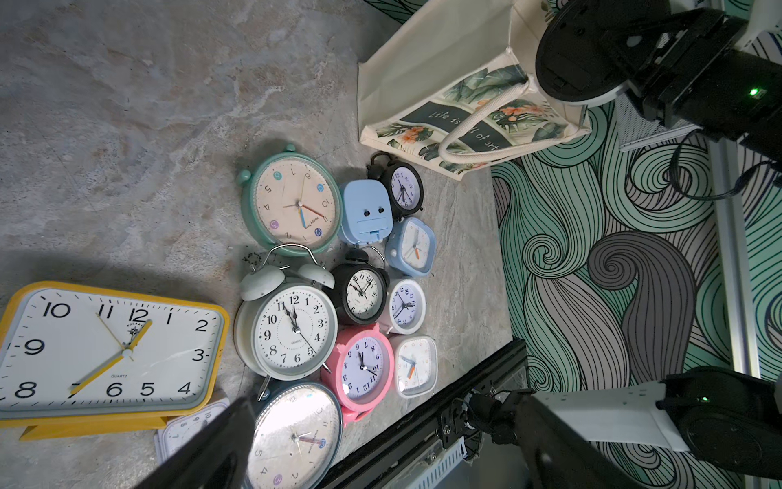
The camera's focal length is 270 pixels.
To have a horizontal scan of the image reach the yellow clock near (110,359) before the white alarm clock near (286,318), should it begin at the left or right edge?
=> Left
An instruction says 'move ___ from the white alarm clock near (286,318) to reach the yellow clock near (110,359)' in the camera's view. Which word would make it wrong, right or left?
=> Right
